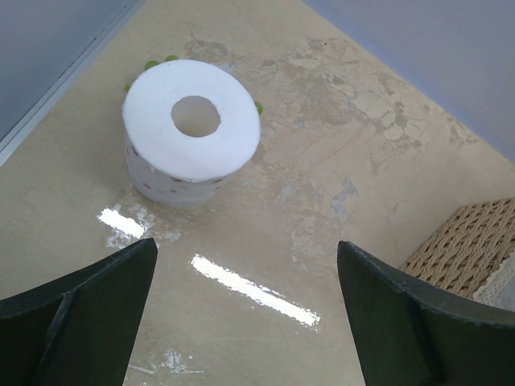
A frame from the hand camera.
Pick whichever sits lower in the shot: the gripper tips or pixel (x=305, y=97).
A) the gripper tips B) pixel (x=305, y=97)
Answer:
A
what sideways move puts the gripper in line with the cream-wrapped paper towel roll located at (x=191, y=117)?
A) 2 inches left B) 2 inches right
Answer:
A
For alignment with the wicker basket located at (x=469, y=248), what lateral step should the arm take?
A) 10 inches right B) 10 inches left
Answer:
A
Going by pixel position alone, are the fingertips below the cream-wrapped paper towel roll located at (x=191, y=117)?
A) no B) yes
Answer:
B
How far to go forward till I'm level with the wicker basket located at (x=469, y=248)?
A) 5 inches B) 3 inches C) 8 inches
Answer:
A
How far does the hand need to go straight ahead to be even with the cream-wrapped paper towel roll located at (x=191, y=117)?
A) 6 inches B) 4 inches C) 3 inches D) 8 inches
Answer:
A
